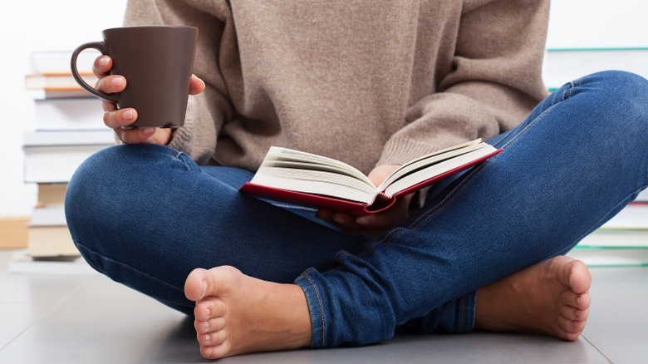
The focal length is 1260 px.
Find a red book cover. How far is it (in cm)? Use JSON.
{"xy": [349, 204], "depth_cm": 122.6}
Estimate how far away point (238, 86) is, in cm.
162.2
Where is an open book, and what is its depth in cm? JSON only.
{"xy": [350, 181], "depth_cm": 123.3}
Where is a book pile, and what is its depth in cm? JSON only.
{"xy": [59, 145], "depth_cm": 205.7}
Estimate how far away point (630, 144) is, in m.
1.343
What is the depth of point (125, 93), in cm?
124.4
